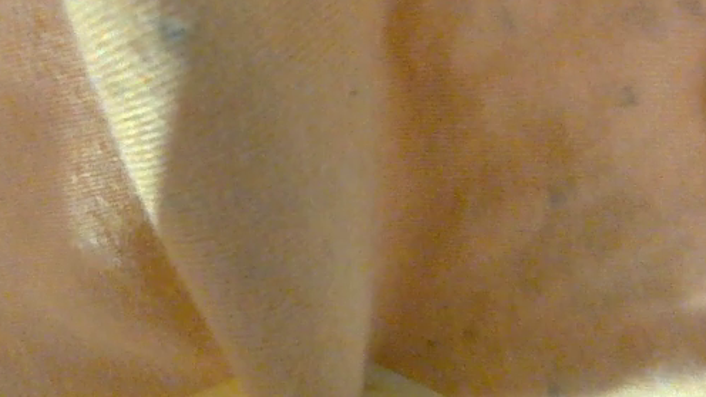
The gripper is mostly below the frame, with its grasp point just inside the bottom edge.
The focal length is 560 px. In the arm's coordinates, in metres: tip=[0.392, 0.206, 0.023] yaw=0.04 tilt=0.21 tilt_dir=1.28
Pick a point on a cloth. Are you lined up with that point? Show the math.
Cloth: at (540, 22)
Spot straight below the gripper: (322, 386)
Error right in the image ~ 0.030 m
Error up in the image ~ 0.060 m
Image right, in the arm's axes = (cos(yaw), sin(yaw)) = (cos(0.04), sin(0.04)) = (0.999, 0.040)
Image up, in the arm's axes = (-sin(yaw), cos(yaw)) = (-0.040, 0.999)
Move = error right * image right + error up * image up = 0.030 * (0.999, 0.040) + 0.060 * (-0.040, 0.999) = (0.028, 0.061) m
Goal = tip + move = (0.392, 0.206) + (0.028, 0.061) = (0.420, 0.267) m
Length of the move = sqrt(0.028**2 + 0.061**2) = 0.067 m
Lined up (within 0.02 m)? 0.067 >= 0.02, so no
